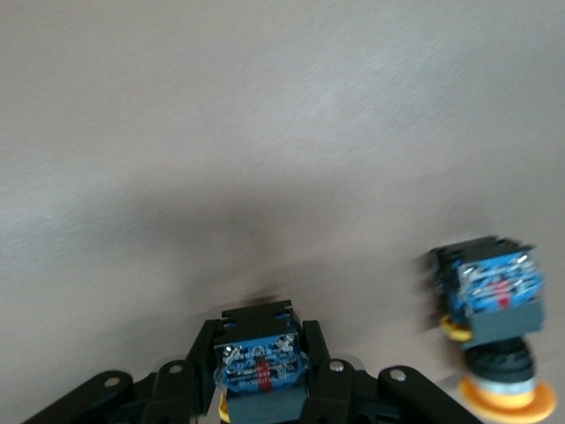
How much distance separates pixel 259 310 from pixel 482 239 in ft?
0.361

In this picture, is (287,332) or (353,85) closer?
(287,332)

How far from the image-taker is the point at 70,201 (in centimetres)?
15.8

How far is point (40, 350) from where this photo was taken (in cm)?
16.8

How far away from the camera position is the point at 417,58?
0.151 m

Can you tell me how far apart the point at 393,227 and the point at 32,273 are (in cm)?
17.4

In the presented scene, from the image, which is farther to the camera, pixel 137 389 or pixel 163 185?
pixel 163 185

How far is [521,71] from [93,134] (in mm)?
196

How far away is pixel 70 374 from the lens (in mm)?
171

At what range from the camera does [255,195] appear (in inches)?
6.26

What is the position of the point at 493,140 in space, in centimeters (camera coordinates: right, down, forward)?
(9.7, -3.4, 15.7)

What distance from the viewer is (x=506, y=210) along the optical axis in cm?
16.2

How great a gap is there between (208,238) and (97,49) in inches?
3.79

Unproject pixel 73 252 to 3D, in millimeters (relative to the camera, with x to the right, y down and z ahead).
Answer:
(-100, 18, 161)

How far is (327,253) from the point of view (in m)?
0.164

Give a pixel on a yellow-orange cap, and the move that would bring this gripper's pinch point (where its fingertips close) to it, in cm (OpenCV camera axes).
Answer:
(510, 405), offset (11.0, 2.5, -1.5)

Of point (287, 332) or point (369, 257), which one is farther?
point (369, 257)

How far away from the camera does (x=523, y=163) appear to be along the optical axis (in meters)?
0.159
